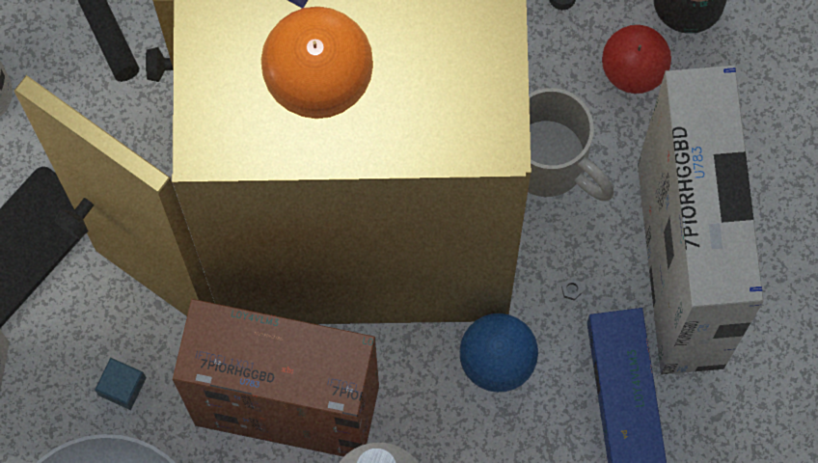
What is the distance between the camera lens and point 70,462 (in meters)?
2.253

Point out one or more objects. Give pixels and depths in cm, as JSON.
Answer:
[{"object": "nut", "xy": [576, 285], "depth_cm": 231.2}, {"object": "ball", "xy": [499, 352], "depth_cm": 223.7}]

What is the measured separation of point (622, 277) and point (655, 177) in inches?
5.51

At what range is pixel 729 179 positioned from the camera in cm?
205.4

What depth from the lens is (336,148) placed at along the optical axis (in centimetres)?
184.4

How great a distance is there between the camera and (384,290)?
7.169ft

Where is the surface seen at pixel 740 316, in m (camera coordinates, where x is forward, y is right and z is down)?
(2.083, 0.257, 0.066)

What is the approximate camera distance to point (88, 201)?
208.2cm

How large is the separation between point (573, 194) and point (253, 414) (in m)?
0.367

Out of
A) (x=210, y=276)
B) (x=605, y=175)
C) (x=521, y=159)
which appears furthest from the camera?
(x=605, y=175)

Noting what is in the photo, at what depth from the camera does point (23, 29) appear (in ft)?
7.792

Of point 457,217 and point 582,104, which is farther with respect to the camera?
point 582,104

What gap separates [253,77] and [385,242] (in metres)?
0.220

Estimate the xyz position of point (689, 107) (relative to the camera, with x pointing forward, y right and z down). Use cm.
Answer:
(206.7, 21.5, -9.5)

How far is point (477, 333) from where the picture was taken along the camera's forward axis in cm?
224.9

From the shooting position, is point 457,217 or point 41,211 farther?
point 41,211

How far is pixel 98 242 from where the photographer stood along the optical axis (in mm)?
2262

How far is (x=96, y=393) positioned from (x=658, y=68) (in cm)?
55.5
